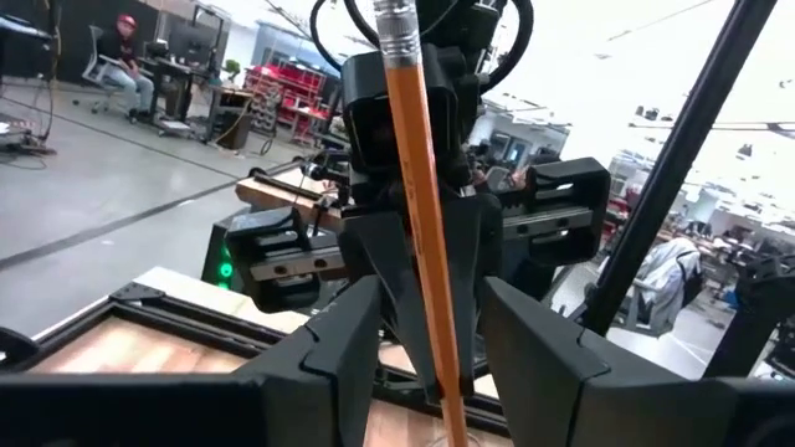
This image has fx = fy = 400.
Operator: From fingertips to the orange pencil, what's the distance? In millimeters, please. Use a full sentence.
Robot: Distance from the claw tips to the orange pencil is estimated at 12 millimetres.
